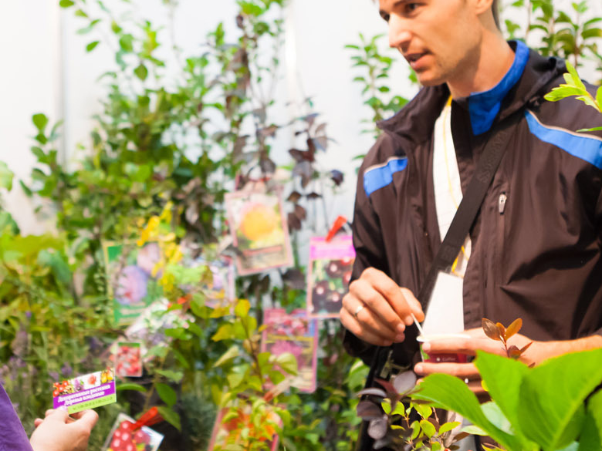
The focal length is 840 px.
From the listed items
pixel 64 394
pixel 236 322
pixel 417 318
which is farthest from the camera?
pixel 236 322

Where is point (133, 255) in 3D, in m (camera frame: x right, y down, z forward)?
(-0.47, 0.09, 2.35)

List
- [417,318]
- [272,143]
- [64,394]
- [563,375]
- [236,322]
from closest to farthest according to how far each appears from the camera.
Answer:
[563,375] → [64,394] → [417,318] → [236,322] → [272,143]

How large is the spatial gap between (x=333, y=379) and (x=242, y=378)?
79cm

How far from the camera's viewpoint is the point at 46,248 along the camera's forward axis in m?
2.39

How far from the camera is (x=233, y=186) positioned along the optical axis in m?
2.85

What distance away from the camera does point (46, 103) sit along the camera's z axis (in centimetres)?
284

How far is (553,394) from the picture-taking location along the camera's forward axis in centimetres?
51

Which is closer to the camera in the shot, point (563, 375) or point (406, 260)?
point (563, 375)

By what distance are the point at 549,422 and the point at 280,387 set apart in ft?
5.35

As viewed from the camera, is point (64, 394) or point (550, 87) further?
point (550, 87)

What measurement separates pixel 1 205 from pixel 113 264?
0.57 meters

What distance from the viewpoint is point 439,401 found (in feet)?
1.86

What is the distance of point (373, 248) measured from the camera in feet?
6.35

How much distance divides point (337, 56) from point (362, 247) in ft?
4.32

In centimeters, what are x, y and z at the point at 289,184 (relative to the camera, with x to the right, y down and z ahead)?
(-5, -16, 334)

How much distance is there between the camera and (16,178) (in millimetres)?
2766

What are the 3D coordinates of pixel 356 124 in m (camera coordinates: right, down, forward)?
(0.20, -0.36, 3.02)

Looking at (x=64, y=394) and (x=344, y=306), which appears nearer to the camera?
(x=64, y=394)

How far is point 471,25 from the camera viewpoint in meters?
1.78

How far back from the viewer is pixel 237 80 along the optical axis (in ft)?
9.22

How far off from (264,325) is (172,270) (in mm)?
391

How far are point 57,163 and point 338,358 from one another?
1.13m
